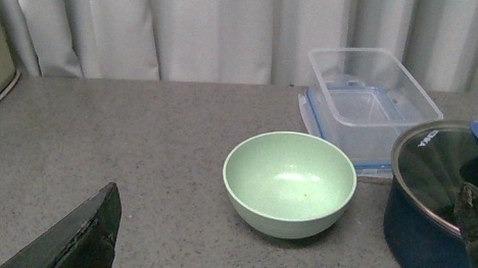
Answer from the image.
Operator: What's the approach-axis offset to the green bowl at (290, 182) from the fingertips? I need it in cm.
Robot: around 28.7 centimeters
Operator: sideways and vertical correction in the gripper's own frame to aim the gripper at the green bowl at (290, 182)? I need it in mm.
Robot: right: 42 millimeters / down: 250 millimeters
